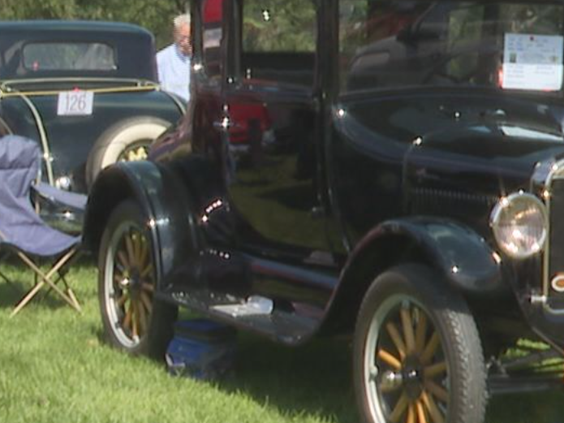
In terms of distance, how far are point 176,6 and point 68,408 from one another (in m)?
49.3

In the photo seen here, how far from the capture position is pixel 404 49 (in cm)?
763

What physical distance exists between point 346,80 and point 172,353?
164cm

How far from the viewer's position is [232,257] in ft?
26.8

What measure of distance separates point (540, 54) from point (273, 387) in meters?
1.94

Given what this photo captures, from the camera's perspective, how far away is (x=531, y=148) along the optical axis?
22.7 ft

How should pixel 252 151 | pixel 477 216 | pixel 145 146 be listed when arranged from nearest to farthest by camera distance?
pixel 477 216, pixel 252 151, pixel 145 146

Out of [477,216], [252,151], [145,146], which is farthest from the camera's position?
[145,146]

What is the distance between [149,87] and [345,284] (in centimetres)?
605

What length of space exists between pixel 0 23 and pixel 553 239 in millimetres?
6897

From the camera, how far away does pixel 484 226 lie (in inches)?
265

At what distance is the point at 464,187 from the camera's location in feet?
22.4

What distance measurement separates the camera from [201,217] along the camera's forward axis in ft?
27.4

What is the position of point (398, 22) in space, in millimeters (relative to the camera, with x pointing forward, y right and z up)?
(7612, 500, 821)

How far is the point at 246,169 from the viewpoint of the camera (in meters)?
8.04

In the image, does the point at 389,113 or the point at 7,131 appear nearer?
the point at 389,113

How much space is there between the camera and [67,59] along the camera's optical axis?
12.6 m

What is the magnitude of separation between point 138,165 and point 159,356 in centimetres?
98

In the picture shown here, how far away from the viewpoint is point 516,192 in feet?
21.6

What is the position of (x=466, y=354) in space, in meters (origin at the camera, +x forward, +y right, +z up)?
(6.21, 0.65, -0.50)

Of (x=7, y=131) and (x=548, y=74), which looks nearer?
(x=548, y=74)

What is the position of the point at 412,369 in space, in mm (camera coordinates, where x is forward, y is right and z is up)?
(6569, 486, -591)

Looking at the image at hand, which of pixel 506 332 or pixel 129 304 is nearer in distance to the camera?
pixel 506 332
